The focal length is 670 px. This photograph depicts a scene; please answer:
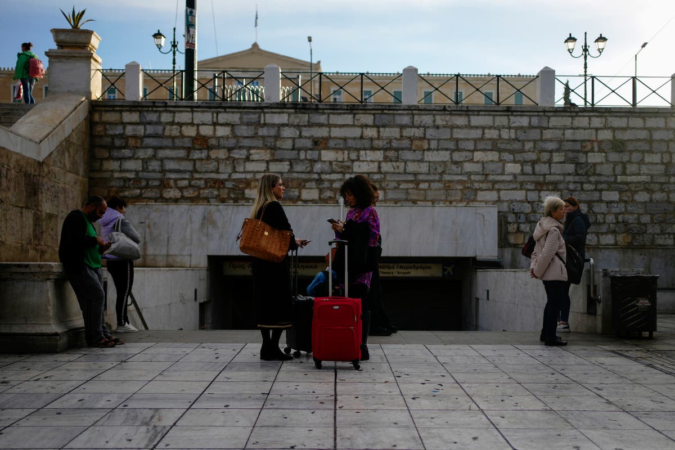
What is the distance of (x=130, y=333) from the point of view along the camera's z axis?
8867mm

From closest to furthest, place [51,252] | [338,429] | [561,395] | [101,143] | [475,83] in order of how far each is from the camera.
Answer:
[338,429], [561,395], [51,252], [101,143], [475,83]

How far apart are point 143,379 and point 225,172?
10.7m

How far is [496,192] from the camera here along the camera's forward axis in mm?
16172

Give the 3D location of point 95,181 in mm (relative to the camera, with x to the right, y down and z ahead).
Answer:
(-5705, -1029, 15891)

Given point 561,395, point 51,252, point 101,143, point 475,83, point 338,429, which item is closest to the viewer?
point 338,429

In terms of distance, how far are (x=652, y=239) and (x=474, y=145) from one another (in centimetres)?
483

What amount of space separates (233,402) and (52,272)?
3.39 metres

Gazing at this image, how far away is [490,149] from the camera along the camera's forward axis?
639 inches

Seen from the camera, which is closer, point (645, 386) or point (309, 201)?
point (645, 386)

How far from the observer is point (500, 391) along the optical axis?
209 inches

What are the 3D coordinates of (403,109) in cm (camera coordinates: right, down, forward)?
(159, -277, 1622)

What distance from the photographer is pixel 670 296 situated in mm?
14391

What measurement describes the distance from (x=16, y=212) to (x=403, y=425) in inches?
362

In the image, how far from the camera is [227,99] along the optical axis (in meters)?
16.5

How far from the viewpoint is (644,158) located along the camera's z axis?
16234mm

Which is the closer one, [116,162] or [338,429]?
[338,429]

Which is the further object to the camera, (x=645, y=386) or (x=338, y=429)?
(x=645, y=386)

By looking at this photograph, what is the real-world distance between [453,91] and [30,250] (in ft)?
154

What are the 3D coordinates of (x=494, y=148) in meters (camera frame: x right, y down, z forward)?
(3.79, -1.85, 16.23)

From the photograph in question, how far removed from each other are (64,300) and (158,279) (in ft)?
14.0

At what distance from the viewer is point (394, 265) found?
16766mm

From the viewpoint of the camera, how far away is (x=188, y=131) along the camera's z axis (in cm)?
1605
